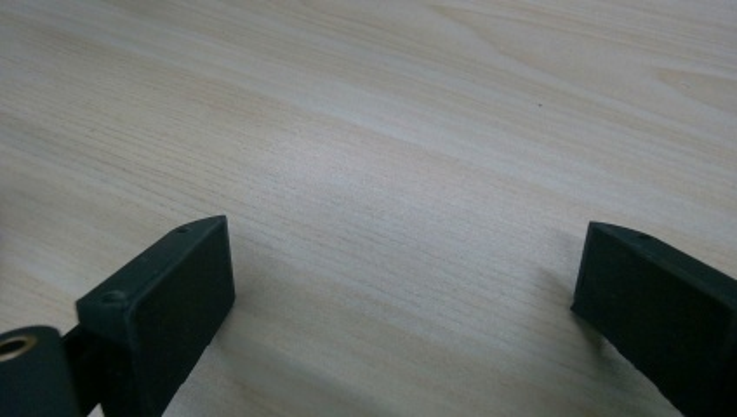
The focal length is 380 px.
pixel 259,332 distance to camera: 4 inches
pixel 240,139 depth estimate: 5 inches
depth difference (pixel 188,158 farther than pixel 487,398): 1 inch
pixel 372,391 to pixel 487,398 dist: 1 inch
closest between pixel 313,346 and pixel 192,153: pixel 313,346
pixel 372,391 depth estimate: 4 inches
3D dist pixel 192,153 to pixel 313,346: 3 inches
